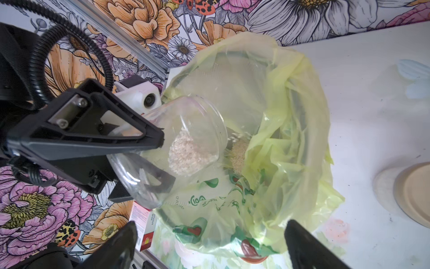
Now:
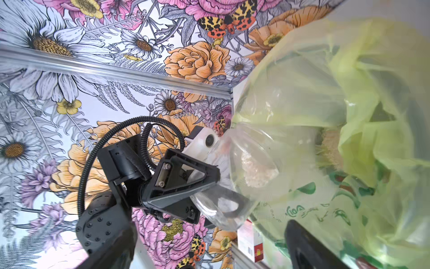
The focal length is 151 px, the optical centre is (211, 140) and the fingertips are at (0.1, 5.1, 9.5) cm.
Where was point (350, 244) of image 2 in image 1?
[240, 228]
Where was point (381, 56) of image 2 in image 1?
[301, 84]
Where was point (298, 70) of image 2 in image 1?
[241, 71]
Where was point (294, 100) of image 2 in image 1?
[226, 99]
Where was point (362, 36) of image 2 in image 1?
[295, 63]
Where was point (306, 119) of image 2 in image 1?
[229, 121]
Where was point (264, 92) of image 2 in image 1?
[205, 79]
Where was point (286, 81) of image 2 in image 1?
[227, 77]
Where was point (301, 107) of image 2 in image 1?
[229, 108]
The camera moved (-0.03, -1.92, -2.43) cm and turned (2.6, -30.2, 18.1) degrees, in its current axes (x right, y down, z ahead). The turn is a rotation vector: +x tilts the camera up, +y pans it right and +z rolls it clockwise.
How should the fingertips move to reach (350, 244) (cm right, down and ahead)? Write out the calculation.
Same point in image 1: (240, 228)
Lens distortion: small, but non-square pixels can throw off triangulation
Depth ≈ 12.4 cm
Right of the camera ≈ 11.5 cm
Down from the camera ≈ 8.0 cm
From the fingertips = (right, down, depth) - fingertips = (11.5, 8.0, 12.4) - (0.1, 5.1, 9.5) = (11.4, 2.9, 2.9) cm
If I closed now, would that point be between the fingertips? no
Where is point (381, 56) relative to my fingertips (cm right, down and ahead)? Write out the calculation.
Same point in image 1: (301, 84)
Lens distortion: small
Corrected for the turn = (301, 84) rotated by (-2.6, 30.2, -18.1) degrees = (426, 0)
Parallax in y = 0 - 56 = -56 px
Pixels from centre = 0 - 140 = -140 px
Depth = (focal length · move down - pixels from centre · move ahead) / parallax = (151 · (-1.92) - (-140) · (-2.43)) / (-56) = (-289.92 - 340.2) / (-56) = -630.12 / (-56) = 11.3 cm
Right of the camera ≈ 12.8 cm
Down from the camera ≈ -5.9 cm
From the fingertips = (right, down, depth) - fingertips = (12.8, -5.9, 11.3) - (0.1, 5.1, 9.5) = (12.7, -11.0, 1.8) cm
If I closed now, would that point be between the fingertips? no
